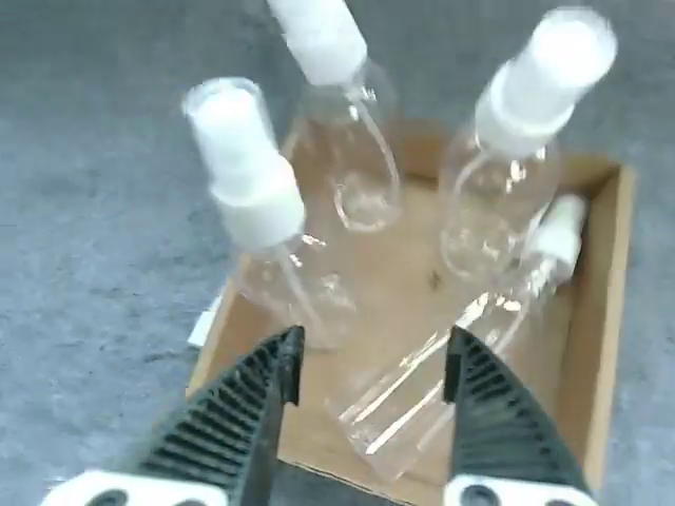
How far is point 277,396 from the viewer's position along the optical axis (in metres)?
0.10

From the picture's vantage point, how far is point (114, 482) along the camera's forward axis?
6.9cm

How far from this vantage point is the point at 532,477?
0.273 feet

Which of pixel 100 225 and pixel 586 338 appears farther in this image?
pixel 100 225

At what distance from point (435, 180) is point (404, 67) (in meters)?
0.08

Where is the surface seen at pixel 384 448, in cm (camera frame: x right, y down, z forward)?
(1.5, 8.5, 20.7)

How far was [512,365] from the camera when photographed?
21.1 cm

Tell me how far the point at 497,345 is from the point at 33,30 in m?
0.38

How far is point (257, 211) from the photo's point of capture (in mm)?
122

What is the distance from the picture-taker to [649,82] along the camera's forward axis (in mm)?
258

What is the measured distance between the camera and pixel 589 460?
0.16 metres

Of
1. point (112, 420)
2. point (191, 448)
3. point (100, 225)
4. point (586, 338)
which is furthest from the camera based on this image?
point (100, 225)

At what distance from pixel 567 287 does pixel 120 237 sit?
0.772 feet

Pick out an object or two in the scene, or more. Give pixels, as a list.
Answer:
- upright bottle (506, 158)

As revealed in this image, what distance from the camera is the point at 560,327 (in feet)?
0.70

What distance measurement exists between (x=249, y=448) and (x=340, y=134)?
12.8 cm

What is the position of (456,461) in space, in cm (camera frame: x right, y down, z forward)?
(1.9, 3.7, 8.6)

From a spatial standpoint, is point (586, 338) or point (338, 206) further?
point (338, 206)
